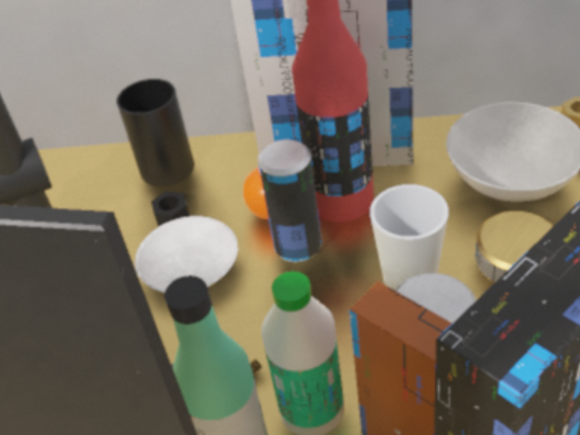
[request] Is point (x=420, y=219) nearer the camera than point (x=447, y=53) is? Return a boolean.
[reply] True
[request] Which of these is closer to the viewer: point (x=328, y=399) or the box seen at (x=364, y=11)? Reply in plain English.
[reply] Point (x=328, y=399) is closest.
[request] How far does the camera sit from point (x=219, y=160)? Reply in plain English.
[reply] About 39.7 inches from the camera.
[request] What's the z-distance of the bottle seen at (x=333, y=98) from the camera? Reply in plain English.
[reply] It's 30.9 inches away.
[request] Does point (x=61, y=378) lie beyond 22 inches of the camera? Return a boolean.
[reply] False
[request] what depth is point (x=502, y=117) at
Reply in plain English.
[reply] 37.4 inches.
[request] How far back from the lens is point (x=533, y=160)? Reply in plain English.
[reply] About 36.8 inches.
